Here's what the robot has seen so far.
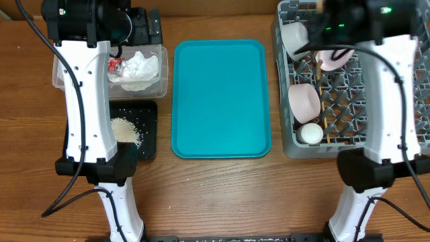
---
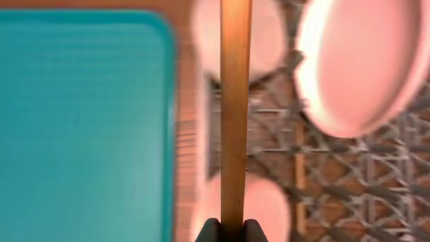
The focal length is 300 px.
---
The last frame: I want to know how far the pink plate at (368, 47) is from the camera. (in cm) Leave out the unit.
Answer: 28.8
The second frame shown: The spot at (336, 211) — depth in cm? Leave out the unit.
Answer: 38.5
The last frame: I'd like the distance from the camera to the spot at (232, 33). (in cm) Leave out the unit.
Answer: 6.8
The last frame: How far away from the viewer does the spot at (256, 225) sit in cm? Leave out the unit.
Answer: 8.7
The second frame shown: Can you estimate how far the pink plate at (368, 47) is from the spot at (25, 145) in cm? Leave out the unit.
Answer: 44.6
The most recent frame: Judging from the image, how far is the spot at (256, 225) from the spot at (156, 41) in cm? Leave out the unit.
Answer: 38.4
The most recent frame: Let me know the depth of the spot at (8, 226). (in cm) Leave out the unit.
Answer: 41.5
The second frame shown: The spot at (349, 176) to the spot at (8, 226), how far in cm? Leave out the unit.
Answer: 46.0
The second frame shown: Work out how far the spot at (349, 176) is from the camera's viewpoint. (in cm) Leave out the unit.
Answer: 38.8
